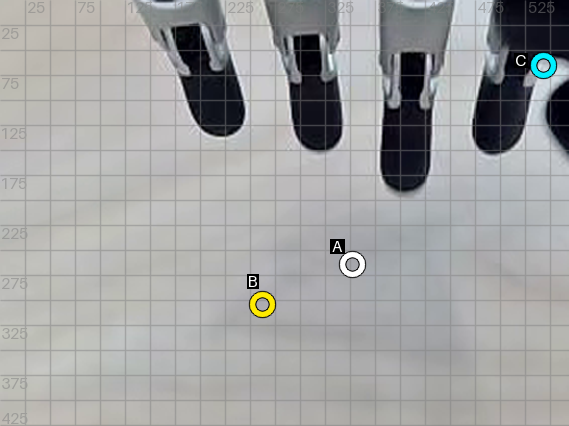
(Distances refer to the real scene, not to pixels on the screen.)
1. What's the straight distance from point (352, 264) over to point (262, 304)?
About 51mm apart.
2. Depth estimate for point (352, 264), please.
It's roughly 263mm from the lens.
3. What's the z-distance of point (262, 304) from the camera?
Roughly 287mm.
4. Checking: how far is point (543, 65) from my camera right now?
217mm from the camera.
